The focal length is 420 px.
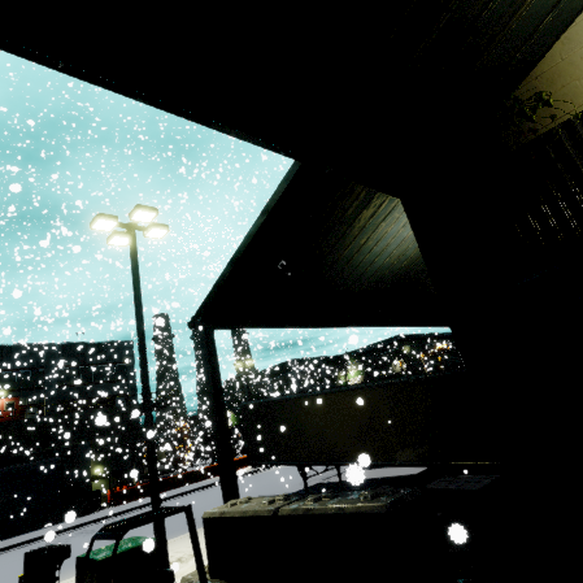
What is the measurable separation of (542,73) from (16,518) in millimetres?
36485

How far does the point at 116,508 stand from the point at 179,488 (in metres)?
5.42

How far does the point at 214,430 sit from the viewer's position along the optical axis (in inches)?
359

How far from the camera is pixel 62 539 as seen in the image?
78.4 ft

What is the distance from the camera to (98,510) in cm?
3212

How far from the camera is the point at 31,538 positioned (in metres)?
24.9

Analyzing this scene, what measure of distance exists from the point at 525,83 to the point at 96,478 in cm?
4516

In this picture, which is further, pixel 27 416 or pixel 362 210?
pixel 27 416

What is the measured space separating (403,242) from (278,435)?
11.6 m

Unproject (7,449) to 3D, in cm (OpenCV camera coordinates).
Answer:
(-2419, 1314, 3550)

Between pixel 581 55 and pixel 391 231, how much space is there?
6263 mm

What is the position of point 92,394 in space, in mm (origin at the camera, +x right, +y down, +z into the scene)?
(-19973, 9936, 41748)

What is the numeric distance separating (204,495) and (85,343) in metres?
22.1

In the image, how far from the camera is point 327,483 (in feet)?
66.8

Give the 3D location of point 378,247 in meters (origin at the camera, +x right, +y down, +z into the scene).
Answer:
(2.25, -1.24, 11.03)

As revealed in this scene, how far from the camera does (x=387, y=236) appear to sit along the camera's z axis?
10866mm

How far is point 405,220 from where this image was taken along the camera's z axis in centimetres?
1068

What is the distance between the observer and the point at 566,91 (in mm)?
4734

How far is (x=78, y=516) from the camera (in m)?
30.7
